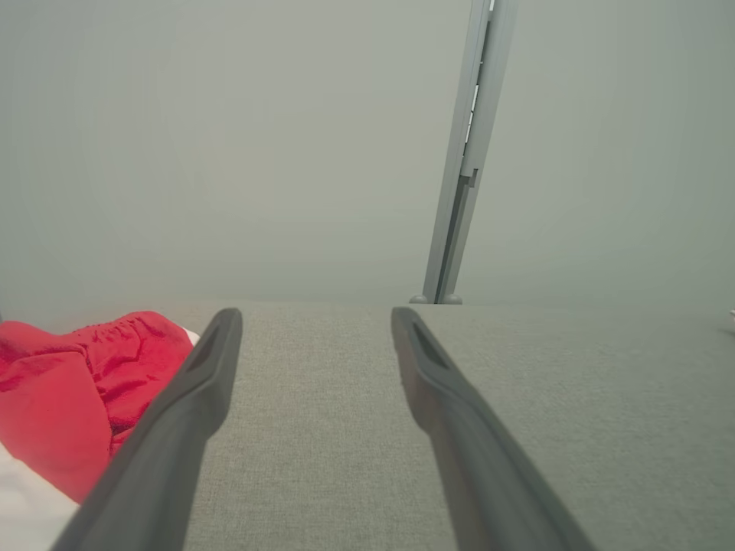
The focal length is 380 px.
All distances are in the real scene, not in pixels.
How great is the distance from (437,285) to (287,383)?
573 mm

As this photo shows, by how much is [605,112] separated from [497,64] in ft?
0.72

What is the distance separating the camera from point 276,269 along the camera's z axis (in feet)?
2.47

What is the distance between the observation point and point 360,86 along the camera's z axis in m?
0.65

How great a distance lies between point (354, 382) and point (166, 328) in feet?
0.58

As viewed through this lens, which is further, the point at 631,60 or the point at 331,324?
the point at 631,60

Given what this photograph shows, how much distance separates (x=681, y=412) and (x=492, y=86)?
0.57m

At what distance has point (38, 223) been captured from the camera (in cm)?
65.8

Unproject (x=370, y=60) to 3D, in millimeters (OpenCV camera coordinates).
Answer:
(4, -355, 635)

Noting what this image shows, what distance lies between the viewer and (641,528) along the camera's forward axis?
0.22 meters

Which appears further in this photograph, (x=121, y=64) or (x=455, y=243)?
(x=455, y=243)

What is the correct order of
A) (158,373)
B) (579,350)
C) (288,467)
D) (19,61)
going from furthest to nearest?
(19,61)
(579,350)
(158,373)
(288,467)

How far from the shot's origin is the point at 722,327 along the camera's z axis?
50.9cm

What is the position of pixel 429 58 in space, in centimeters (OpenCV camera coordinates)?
(10.1, -35.8, 64.6)

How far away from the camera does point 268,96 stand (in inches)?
24.89

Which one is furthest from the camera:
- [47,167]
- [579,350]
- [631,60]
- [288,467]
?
[631,60]

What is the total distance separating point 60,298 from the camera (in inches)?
28.50

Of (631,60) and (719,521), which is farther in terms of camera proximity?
(631,60)

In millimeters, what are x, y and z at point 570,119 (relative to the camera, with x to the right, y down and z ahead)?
(357, -277, 712)

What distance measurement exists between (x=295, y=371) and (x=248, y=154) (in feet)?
1.58

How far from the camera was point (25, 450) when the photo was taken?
0.18m

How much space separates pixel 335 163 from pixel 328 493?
1.905ft

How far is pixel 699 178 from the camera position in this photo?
77.2 cm
